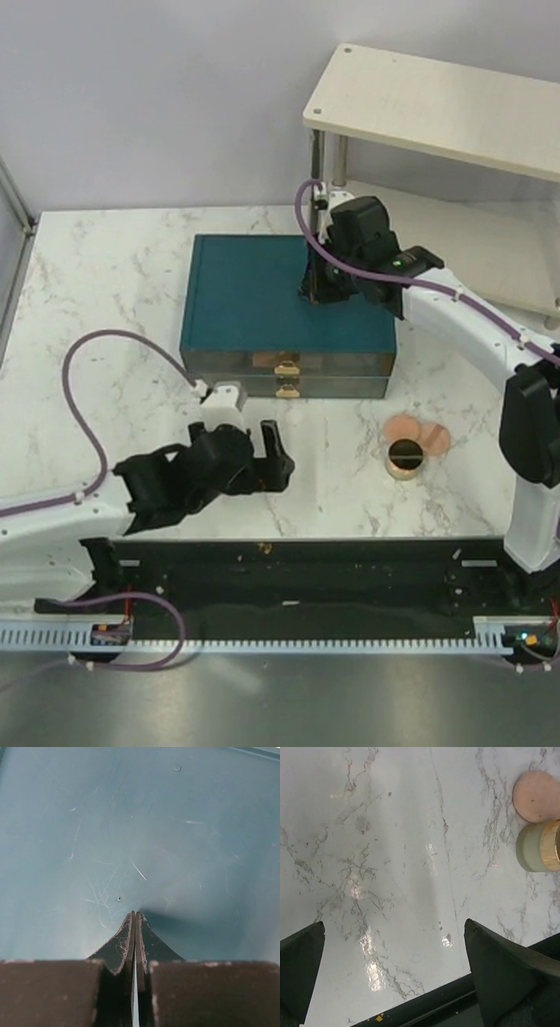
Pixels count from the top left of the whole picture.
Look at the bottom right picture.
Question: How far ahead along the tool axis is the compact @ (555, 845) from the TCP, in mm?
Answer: about 111 mm

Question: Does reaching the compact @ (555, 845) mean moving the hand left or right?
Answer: right

